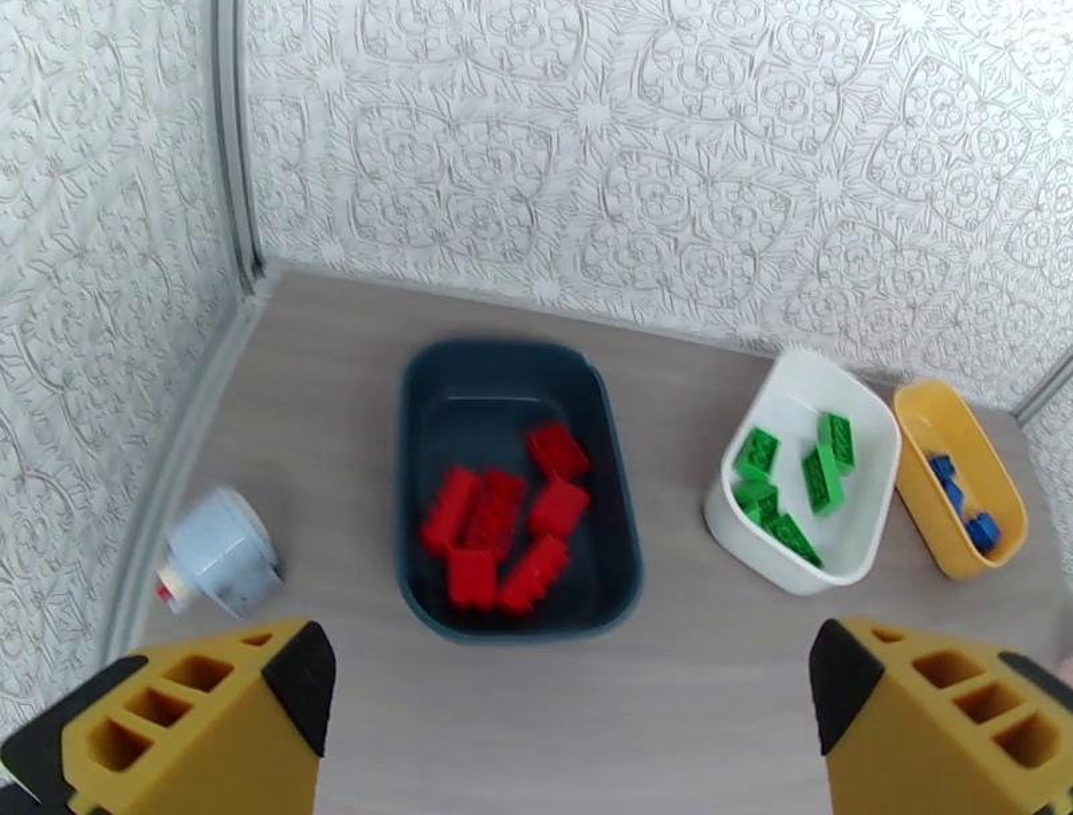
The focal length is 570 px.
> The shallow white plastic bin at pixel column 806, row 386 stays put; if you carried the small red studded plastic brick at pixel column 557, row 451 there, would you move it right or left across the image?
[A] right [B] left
[A]
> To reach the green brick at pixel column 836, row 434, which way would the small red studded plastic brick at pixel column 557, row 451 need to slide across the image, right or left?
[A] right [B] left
[A]
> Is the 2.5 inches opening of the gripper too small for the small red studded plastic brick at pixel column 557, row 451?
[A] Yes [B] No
[B]
